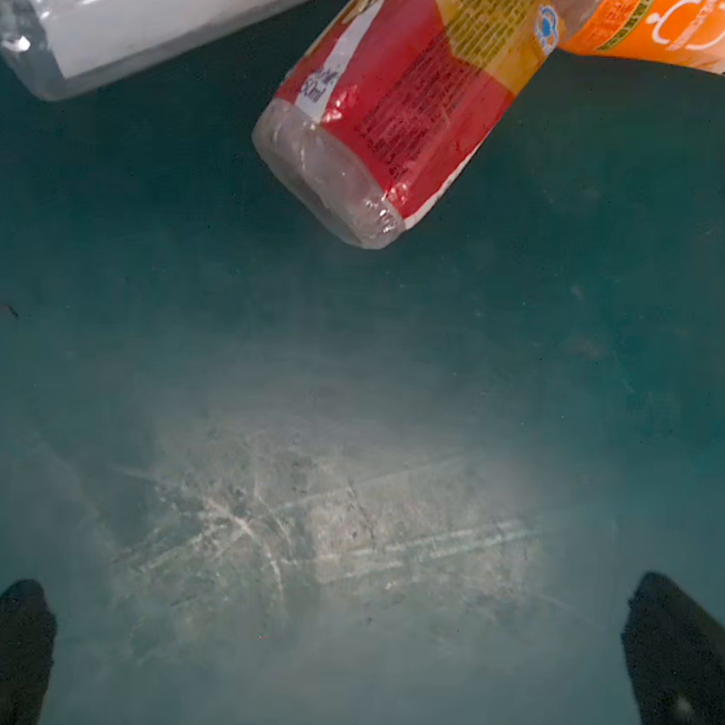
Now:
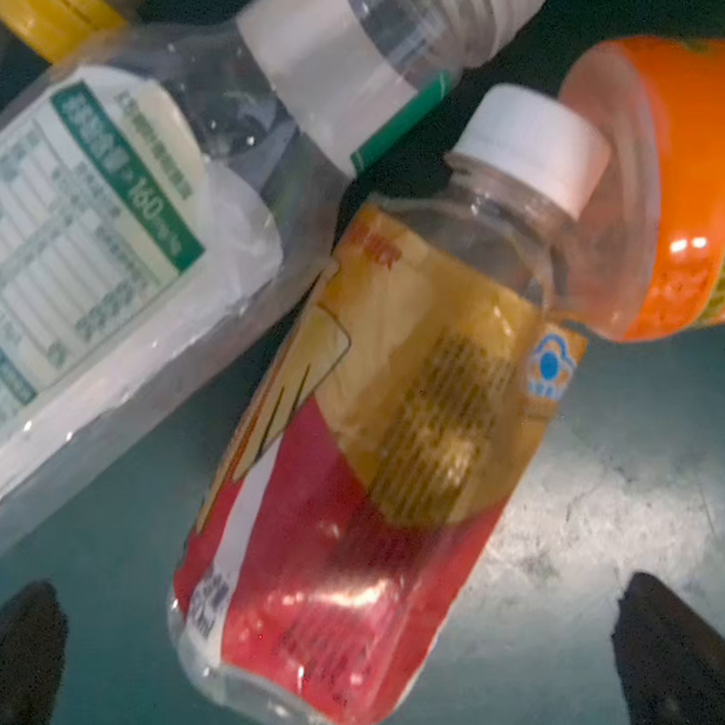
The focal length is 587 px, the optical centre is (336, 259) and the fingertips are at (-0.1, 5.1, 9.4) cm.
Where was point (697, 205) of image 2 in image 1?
out of view
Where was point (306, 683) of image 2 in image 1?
[373, 157]
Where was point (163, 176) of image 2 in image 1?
out of view
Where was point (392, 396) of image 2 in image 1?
out of view
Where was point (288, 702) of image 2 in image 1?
[355, 168]
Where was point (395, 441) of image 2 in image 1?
[468, 0]
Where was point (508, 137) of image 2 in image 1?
out of view
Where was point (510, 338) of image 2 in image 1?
out of view
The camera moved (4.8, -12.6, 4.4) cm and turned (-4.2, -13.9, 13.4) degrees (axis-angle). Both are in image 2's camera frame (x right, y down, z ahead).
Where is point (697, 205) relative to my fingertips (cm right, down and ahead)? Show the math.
Same point in image 1: out of view, so can't triangulate
Estimated depth ≈ 10.1 cm
Right of the camera = (x - centre x) * depth / focal length = (697 - 336) * 10.1 / 587 = 6.2 cm
Down from the camera = (y - centre y) * depth / focal length = (205 - 259) * 10.1 / 587 = -0.9 cm
Offset = (right, down, depth) - fingertips = (6.2, -0.9, 10.1) - (-0.1, 5.1, 9.4) = (6.3, -6.0, 0.7) cm
If I closed now, would that point be between the fingertips? no
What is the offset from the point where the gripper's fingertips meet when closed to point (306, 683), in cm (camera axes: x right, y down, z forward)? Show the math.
Same point in image 1: (373, 157)
Lens distortion: small
With the camera's turn undone = (373, 157) rotated by (4.2, 13.9, -13.4) degrees = (490, 84)
Shift in y = 84 - 683 = -599 px
Pixels from centre = 84 - 259 = -175 px
Depth = (focal length * move down - pixels from centre * move ahead) / shift = (587 * (-12.6) - (-175) * 4.4) / (-599) = (-7396.2 - (-770)) / (-599) = -6626.2 / (-599) = 11.1 cm
Right of the camera ≈ -0.5 cm
Down from the camera ≈ 7.4 cm
Offset = (right, down, depth) - fingertips = (-0.5, 7.4, 11.1) - (-0.1, 5.1, 9.4) = (-0.4, 2.3, 1.7) cm
If I closed now, would that point be between the fingertips? no
